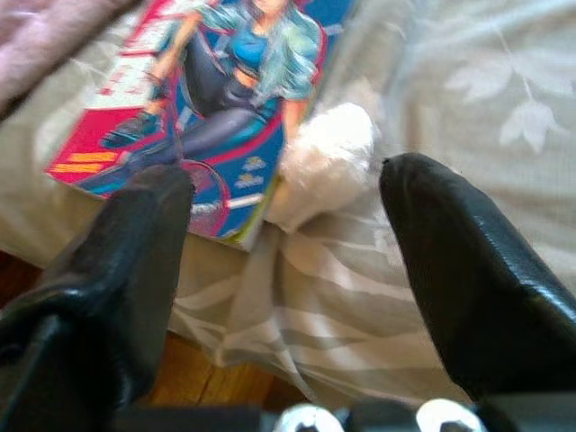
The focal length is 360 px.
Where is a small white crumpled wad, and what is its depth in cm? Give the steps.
Position in the image: (326, 161)
Opposite edges: (267, 216), (374, 123)
Apparent size = √((374 − 267)² + (216 − 123)²) = 142 px
True size ≈ 7.2 cm
Distance from the camera = focal length × true size ÷ apparent size = 360 × 7.2 ÷ 142 = 18.3 cm
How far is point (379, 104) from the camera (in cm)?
21.2
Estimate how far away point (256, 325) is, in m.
0.200
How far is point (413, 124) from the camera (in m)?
0.209
